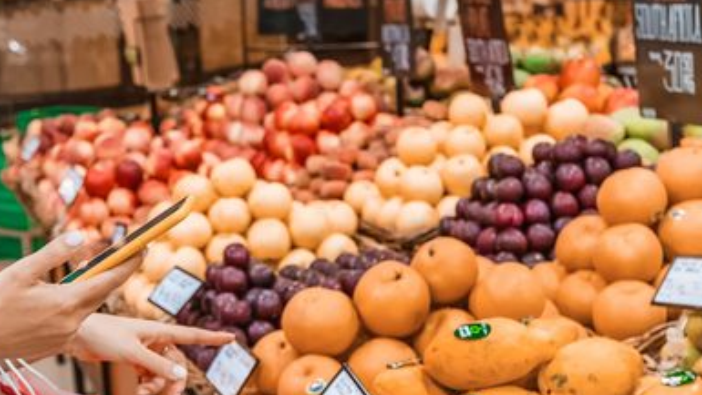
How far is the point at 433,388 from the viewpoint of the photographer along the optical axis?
77.1 inches

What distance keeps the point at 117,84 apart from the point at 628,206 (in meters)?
7.75

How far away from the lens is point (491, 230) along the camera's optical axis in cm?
291

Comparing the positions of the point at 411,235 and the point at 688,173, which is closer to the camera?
the point at 688,173

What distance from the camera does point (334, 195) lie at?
375 cm

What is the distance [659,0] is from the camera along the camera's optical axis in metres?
3.01

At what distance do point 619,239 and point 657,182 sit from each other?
211 millimetres

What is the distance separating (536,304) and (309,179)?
5.76 feet

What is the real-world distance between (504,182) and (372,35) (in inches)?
110

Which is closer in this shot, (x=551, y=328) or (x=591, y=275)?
(x=551, y=328)

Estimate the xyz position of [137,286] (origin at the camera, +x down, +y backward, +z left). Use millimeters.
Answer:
(282, -3447, 671)

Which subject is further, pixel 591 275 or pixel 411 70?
pixel 411 70

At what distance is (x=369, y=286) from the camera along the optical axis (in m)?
2.36

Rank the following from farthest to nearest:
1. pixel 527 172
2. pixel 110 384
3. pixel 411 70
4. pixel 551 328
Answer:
pixel 411 70 > pixel 110 384 > pixel 527 172 > pixel 551 328

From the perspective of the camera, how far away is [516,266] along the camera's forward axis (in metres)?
2.36

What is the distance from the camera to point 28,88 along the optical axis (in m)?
8.87

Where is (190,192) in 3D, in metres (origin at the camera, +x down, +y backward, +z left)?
(-0.02, -3.73, 0.54)

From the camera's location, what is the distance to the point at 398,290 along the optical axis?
2.32 m

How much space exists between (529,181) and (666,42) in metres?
0.50

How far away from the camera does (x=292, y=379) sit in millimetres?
2331

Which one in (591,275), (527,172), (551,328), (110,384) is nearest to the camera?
(551,328)

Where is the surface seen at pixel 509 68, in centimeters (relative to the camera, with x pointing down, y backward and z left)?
(-45, -399, -55)

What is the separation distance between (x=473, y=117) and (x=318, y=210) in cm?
73
